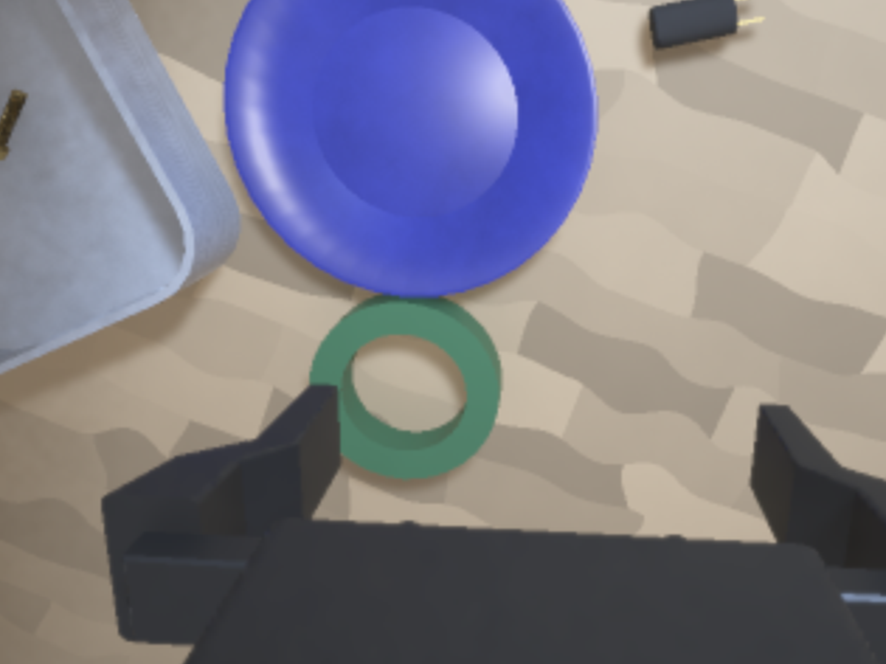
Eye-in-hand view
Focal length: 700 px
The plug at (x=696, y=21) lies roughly 28.3 centimetres from the fingertips.
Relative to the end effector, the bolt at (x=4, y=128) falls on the left.
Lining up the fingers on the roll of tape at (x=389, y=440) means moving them 10.1 centimetres left and 15.1 centimetres down.
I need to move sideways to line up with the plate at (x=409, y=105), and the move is 8.2 centimetres left.
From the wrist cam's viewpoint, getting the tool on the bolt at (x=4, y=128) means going up.
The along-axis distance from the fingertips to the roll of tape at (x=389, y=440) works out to 26.5 centimetres.
